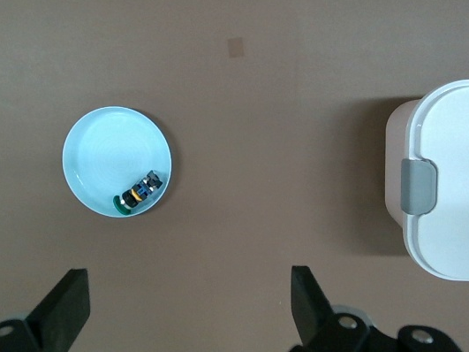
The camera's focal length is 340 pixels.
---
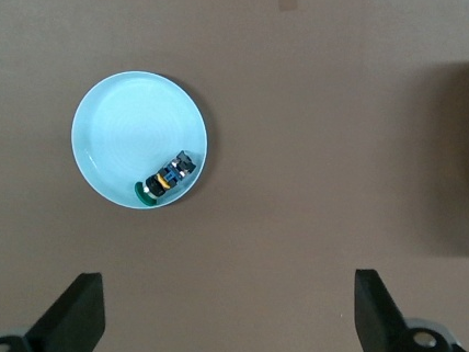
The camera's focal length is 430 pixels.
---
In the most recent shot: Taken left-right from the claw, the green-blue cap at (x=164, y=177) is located 110 mm to the left.
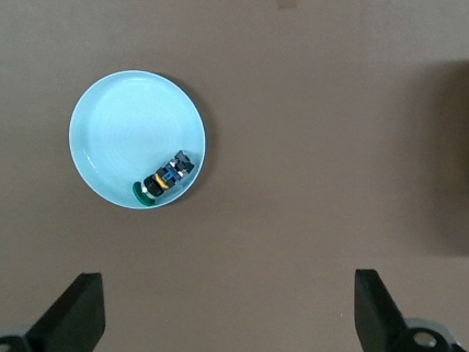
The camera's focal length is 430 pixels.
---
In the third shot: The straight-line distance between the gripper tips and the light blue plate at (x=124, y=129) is 449 mm.
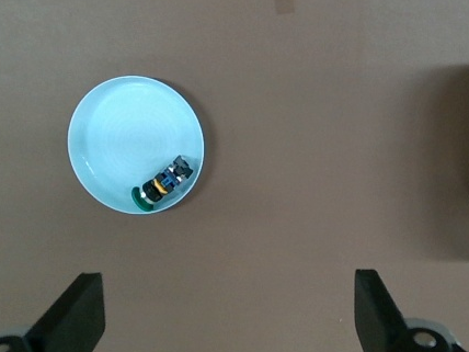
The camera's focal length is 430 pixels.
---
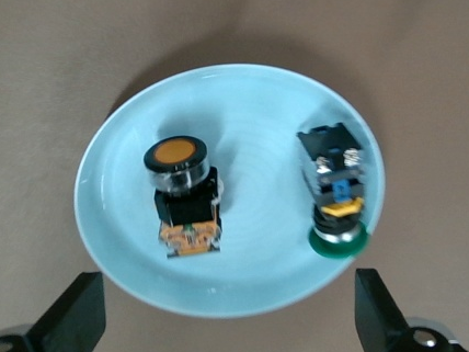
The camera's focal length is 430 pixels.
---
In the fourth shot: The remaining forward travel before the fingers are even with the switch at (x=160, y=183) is 369 mm.
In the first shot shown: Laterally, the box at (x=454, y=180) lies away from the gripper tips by 279 mm to the right.
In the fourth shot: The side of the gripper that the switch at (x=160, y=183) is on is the left.
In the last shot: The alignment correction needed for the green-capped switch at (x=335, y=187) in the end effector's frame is 53 mm to the right and 17 mm up.
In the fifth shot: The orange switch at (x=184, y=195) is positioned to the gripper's left.
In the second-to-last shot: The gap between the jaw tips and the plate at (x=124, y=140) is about 448 mm.
